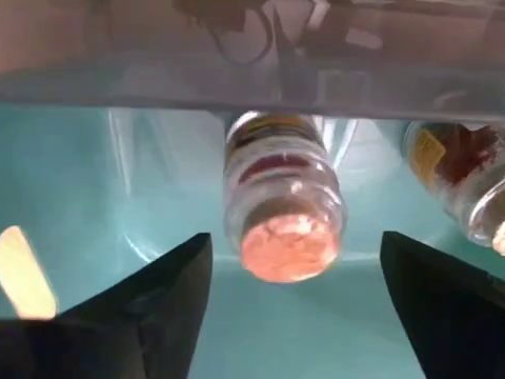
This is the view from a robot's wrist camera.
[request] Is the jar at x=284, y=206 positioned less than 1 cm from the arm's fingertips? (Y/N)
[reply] N
